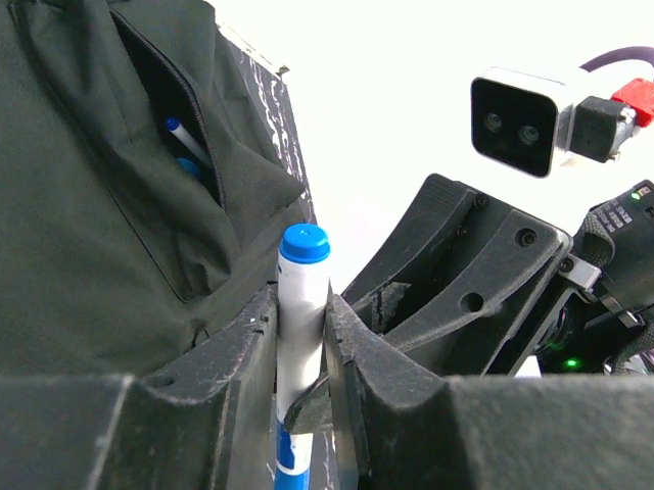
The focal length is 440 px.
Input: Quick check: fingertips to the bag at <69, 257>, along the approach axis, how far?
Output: Looks like 8.6 centimetres.
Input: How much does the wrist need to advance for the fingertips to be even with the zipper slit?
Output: About 19.9 centimetres along the axis.
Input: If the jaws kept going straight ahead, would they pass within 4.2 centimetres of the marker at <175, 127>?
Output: no
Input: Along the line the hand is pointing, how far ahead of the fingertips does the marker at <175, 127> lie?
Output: The marker at <175, 127>: 17.6 centimetres.
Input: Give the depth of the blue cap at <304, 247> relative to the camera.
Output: Roughly 12.3 centimetres from the viewpoint.
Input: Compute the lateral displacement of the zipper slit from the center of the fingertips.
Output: Probably 10.3 centimetres to the left.
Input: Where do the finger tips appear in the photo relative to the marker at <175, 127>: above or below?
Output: In the photo, the finger tips are below the marker at <175, 127>.
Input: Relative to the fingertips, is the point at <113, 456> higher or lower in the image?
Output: The point at <113, 456> is lower in the image.
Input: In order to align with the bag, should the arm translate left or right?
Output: Left, no doubt.
